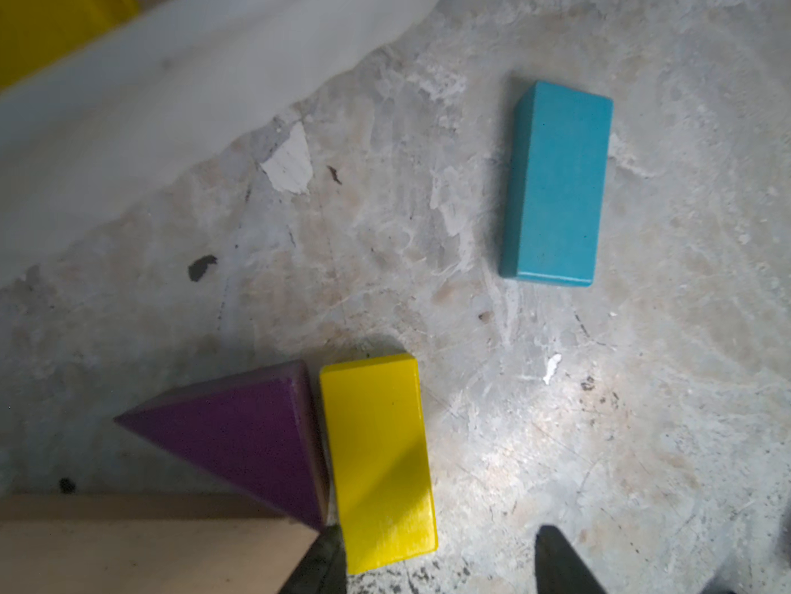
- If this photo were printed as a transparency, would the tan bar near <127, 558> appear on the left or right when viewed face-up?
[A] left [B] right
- [A]
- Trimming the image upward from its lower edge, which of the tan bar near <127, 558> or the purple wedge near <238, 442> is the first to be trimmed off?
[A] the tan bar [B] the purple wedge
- [A]
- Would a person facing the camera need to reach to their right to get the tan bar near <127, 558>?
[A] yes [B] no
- [A]
